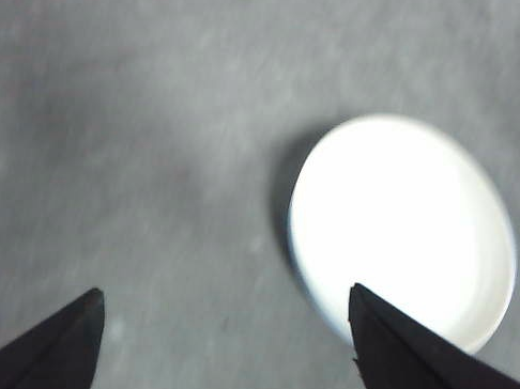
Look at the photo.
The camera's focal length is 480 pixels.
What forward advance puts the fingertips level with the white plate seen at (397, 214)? About 287 millimeters, forward only.
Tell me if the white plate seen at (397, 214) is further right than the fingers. yes
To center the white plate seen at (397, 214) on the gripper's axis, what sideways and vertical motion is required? It's 148 millimeters right and 104 millimeters down in the gripper's frame.
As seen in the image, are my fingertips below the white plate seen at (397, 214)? Yes.
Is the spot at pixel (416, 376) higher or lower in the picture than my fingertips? The spot at pixel (416, 376) is lower in the picture.
